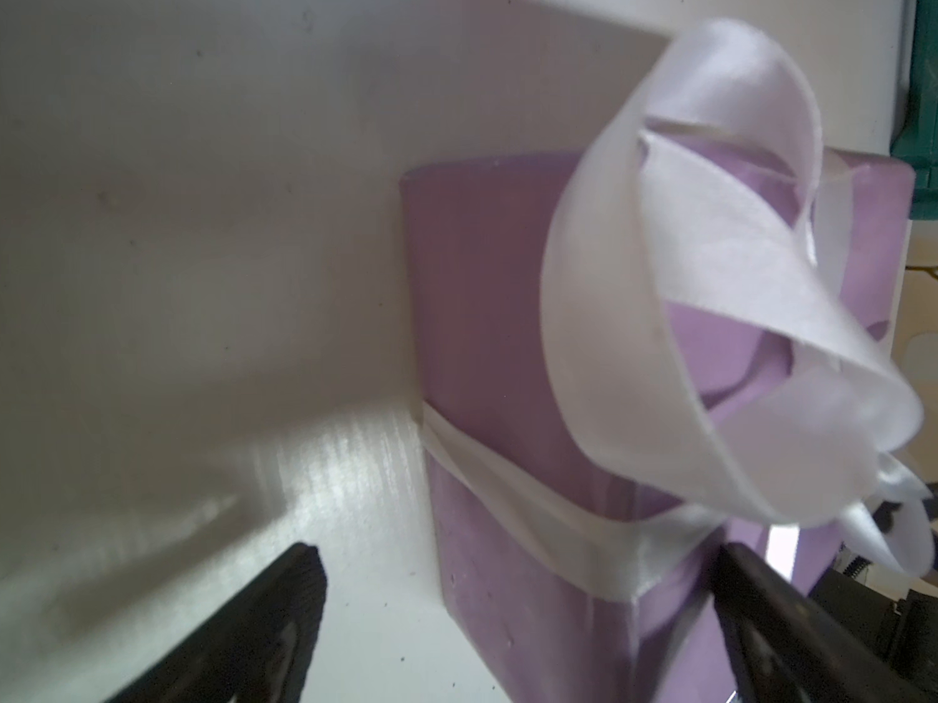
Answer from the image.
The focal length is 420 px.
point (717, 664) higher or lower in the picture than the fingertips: Lower.
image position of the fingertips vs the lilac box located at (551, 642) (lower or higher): Higher.
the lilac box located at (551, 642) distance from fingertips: 1.5 cm.
